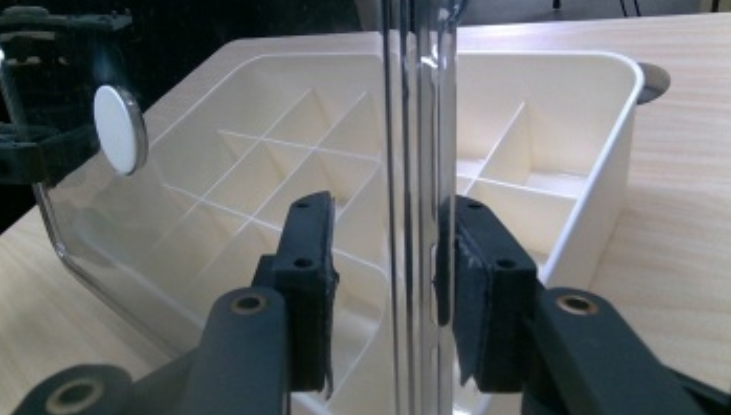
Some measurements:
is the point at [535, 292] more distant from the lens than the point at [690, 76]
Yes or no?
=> no
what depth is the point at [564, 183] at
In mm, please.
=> 265mm
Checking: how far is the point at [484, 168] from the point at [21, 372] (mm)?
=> 358mm
